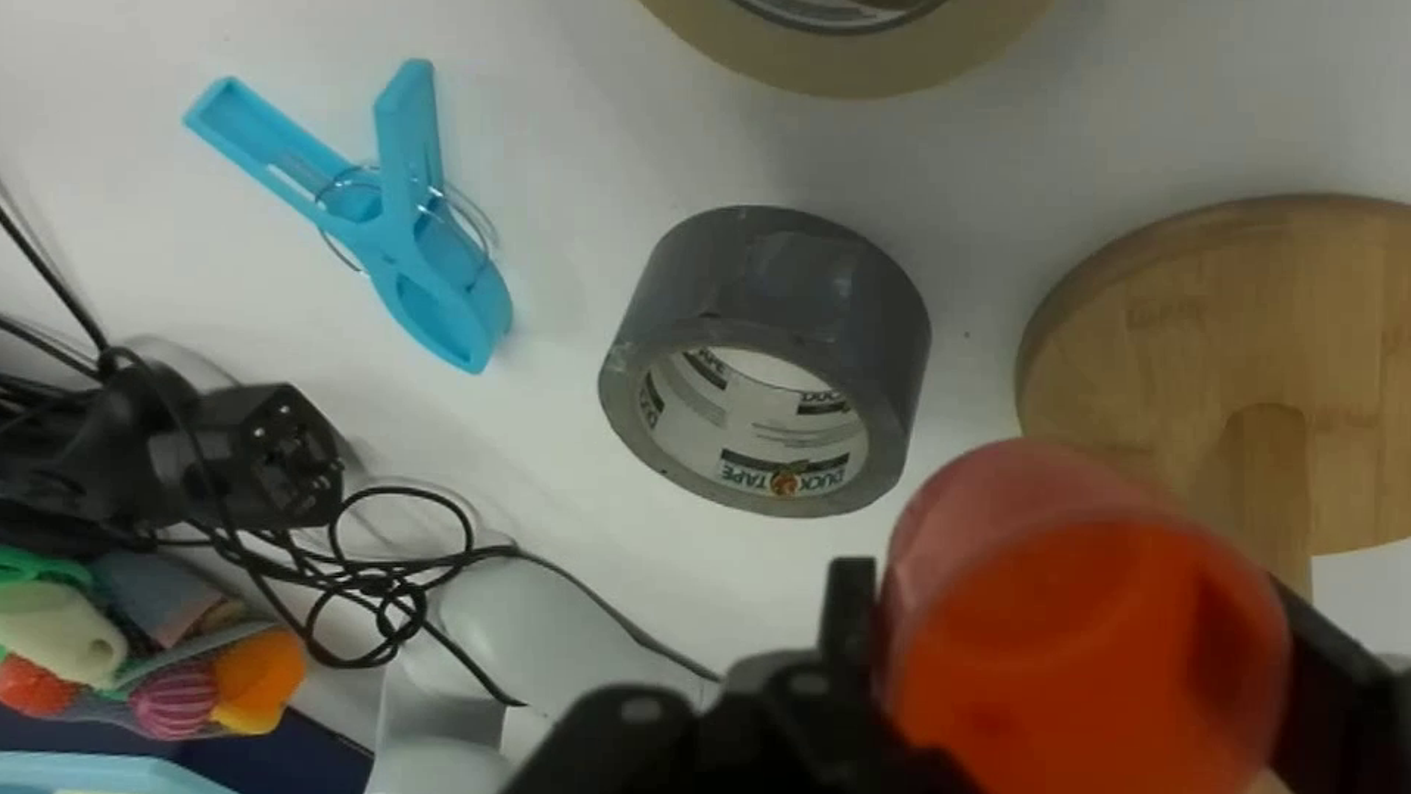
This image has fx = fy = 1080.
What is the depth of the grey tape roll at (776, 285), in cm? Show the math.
Physical span ~ 9.4 cm
Edges: (629, 304), (915, 419)
Span in the image = sqrt((915 - 629)**2 + (419 - 304)**2) = 308 px
Distance from the camera = focal length * physical span / span in the image = 1080 * 9.4 / 308 = 33.0 cm
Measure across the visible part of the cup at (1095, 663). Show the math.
Physical span ~ 6.2 cm
Edges: (908, 507), (1246, 790)
Span in the image = sqrt((1246 - 908)**2 + (790 - 507)**2) = 441 px
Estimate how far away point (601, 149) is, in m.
0.329
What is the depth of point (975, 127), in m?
0.294
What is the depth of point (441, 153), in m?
0.342
